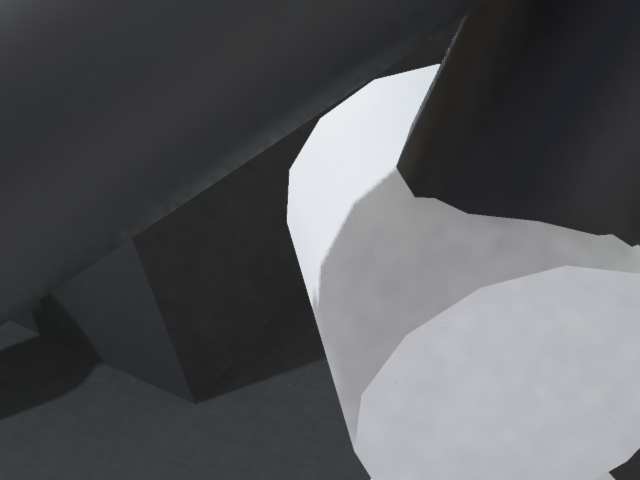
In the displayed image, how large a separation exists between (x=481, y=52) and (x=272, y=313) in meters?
0.356

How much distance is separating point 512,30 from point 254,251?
329 millimetres

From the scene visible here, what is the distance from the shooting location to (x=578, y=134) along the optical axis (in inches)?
9.48

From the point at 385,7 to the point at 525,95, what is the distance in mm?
75

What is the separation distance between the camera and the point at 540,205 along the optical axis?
0.826 ft

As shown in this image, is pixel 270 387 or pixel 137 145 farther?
pixel 270 387

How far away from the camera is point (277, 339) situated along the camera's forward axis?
574mm

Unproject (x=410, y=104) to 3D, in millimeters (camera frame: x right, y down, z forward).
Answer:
(29, -43, 307)

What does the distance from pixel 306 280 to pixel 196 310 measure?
21.4cm

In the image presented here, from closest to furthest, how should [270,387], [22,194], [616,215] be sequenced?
1. [22,194]
2. [616,215]
3. [270,387]

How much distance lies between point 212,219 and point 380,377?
278mm

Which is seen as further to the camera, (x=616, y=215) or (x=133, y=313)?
(x=133, y=313)

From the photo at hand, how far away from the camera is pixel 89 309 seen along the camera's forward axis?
0.546m

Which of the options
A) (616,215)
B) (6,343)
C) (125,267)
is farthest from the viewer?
(6,343)

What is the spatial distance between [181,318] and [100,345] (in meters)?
0.081

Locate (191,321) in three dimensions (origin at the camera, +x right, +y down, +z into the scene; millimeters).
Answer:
(-70, 44, 523)

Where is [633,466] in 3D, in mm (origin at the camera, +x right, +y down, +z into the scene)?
(153, 110, 467)

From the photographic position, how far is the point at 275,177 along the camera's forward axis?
55.4cm

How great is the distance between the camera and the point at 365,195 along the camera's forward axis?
11.30 inches

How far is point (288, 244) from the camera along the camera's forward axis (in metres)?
0.583

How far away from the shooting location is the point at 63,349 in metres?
0.598

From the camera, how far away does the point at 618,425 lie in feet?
0.933
